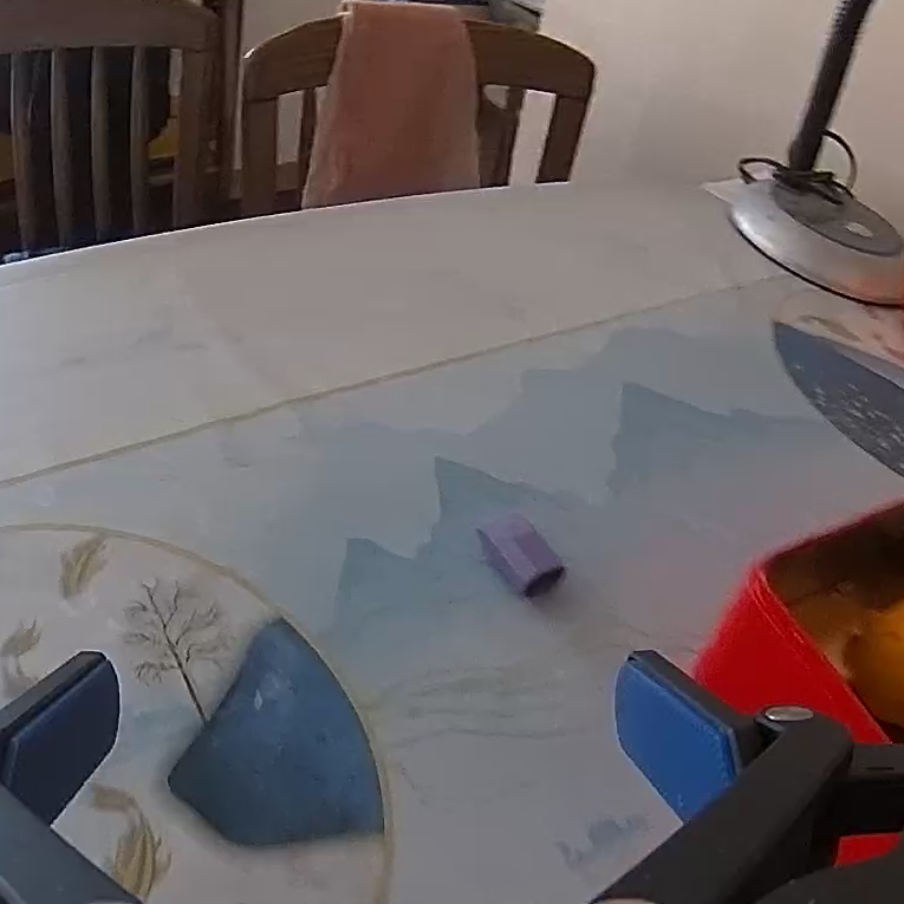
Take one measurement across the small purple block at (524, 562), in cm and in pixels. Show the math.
Actual size ≈ 3.7 cm
Opposite edges: (491, 521), (549, 591)
Apparent size = √((549 - 491)² + (591 - 521)²) = 91 px
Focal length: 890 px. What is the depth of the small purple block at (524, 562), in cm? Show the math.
Distance from the camera = focal length · actual size / apparent size = 890 · 3.7 / 91 = 36.2 cm
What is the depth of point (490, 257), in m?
0.559
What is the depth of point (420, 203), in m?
0.603
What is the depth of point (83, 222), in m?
1.152
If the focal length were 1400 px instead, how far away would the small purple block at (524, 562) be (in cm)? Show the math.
Distance from the camera = focal length · actual size / apparent size = 1400 · 3.7 / 91 = 56.9 cm
